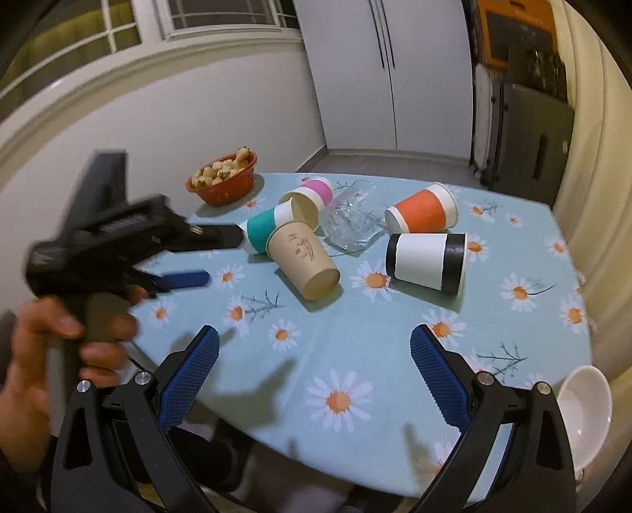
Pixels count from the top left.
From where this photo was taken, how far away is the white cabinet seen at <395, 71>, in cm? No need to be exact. I'd estimate 104 centimetres.
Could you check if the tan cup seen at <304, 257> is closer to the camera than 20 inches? Yes
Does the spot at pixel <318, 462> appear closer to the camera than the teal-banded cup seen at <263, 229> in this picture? Yes
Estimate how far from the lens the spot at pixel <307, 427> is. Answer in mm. 193 millimetres, roughly.
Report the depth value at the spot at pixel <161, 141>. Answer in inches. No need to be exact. 25 inches.
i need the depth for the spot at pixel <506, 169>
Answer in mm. Roughly 773 millimetres.
